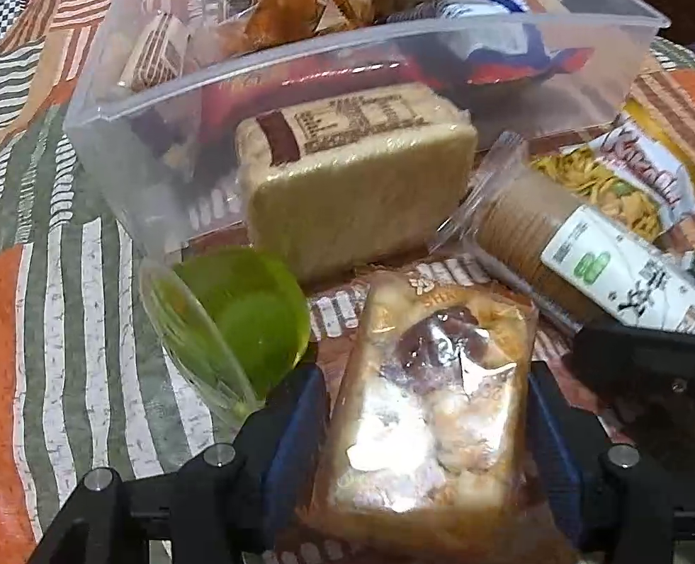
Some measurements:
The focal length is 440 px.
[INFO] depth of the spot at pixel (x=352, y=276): 0.16 metres
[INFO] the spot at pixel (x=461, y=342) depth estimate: 0.11 metres
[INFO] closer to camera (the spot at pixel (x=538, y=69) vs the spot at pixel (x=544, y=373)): The spot at pixel (x=544, y=373)
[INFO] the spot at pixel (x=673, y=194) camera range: 0.13 metres
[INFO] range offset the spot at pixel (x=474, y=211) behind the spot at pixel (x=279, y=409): 0.05 metres
